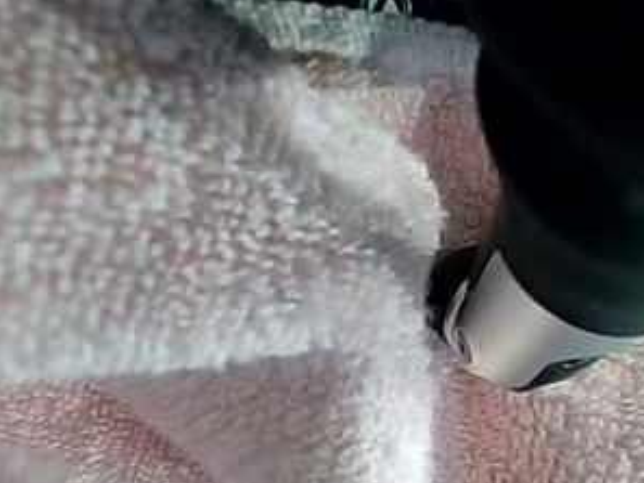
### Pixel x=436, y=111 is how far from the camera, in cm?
9.8 cm

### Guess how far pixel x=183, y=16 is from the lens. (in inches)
4.0 in

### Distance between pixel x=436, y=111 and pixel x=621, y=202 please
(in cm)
4.0 cm

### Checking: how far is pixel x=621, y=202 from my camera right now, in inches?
2.5 in

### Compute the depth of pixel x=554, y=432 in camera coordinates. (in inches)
3.5 in

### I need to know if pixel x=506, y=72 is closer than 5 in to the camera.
yep

